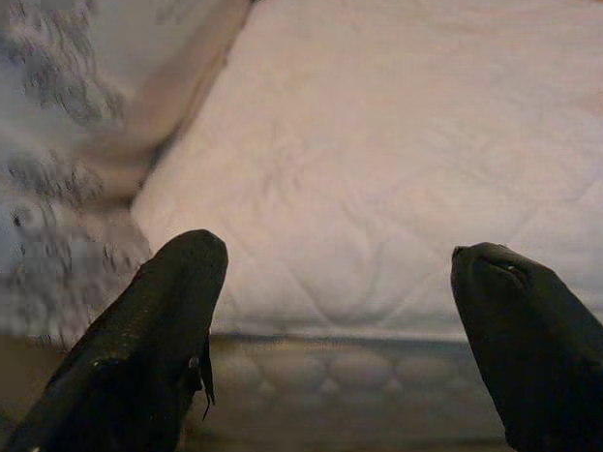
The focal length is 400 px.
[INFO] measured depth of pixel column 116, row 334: 6.1 cm.
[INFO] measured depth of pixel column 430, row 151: 45.4 cm.
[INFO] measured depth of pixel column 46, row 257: 32.0 cm.
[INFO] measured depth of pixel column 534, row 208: 37.5 cm.
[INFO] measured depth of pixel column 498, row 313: 7.7 cm.
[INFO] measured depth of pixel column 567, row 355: 6.0 cm.
